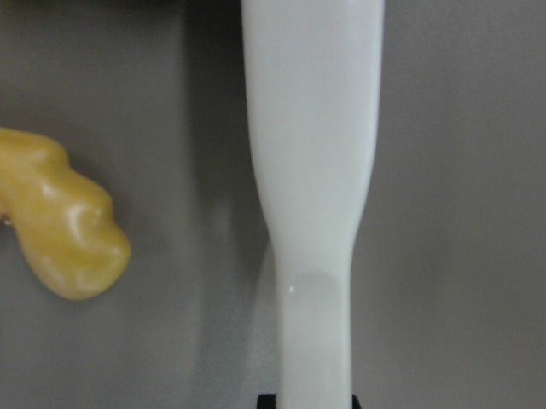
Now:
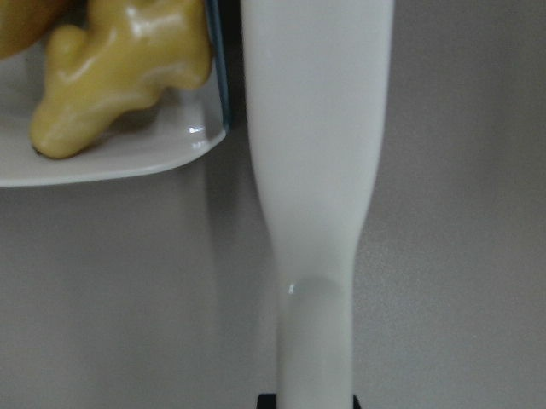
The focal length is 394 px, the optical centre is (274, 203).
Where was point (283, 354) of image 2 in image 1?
moved
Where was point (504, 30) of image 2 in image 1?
[266, 297]
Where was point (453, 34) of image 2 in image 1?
[222, 293]
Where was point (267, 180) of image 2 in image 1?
moved
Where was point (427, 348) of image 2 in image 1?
out of view
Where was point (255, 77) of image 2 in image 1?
moved
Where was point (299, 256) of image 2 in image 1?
moved
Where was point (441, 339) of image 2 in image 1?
out of view
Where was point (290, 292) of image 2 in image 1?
moved
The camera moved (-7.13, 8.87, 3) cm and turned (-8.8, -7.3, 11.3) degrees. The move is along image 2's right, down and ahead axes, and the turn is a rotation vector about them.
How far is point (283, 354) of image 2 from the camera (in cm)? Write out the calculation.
Same point in image 1: it moved, so can't triangulate
Depth: about 11.5 cm
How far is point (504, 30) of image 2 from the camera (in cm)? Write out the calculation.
Same point in image 1: (266, 297)
Lens distortion: small
With the camera's turn undone = (266, 297) rotated by (8.8, 7.3, -11.3) degrees = (328, 230)
Disparity in y = 230 - 30 = 200 px
Pixels from centre = 230 - 203 = 27 px
Depth = (focal length * move down - pixels from centre * move ahead) / disparity = (394 * 8.87 - 27 * 3) / 200 = (3494.78 - 81) / 200 = 3413.78 / 200 = 17.1 cm
